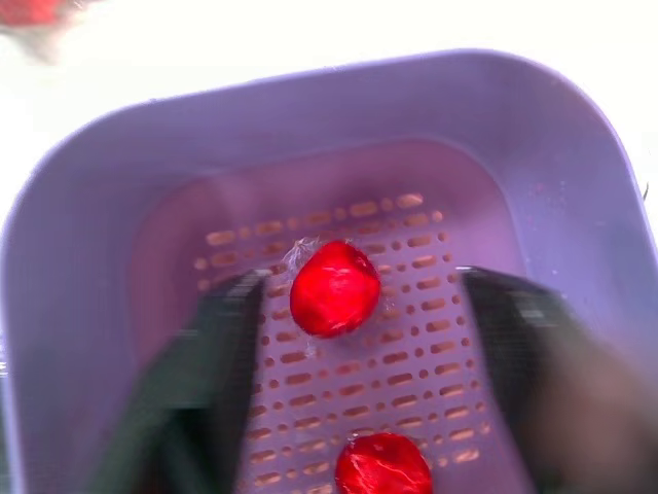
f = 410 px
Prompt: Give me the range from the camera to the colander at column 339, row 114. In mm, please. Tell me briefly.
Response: In this image, the depth of the colander at column 339, row 114 is roughly 105 millimeters.

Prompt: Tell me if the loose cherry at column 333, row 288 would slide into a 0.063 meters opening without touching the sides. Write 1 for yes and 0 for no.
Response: 1

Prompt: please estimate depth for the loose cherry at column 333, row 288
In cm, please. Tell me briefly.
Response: Measured from the camera, the loose cherry at column 333, row 288 is 12.0 centimeters away.

